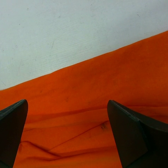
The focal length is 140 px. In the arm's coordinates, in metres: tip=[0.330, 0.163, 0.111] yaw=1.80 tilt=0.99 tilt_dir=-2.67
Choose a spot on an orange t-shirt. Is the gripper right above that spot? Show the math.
Orange t-shirt: at (96, 80)
Where the gripper would land: (85, 98)
Offset right in the picture: about 0.020 m
Offset up in the picture: about 0.032 m
Picture right, in the arm's axes = (cos(yaw), sin(yaw)) = (cos(1.80), sin(1.80)) = (-0.227, 0.974)
Picture up, in the arm's axes = (-sin(yaw), cos(yaw)) = (-0.974, -0.227)
Move = offset right * picture right + offset up * picture up = 0.020 * (-0.227, 0.974) + 0.032 * (-0.974, -0.227) = (-0.036, 0.012) m
Target = tip + move = (0.330, 0.163) + (-0.036, 0.012) = (0.294, 0.175) m
Length of the move = sqrt((-0.036)^2 + 0.012^2) = 0.038 m
Lined up (within 0.02 m)? 0.038 >= 0.02, so no
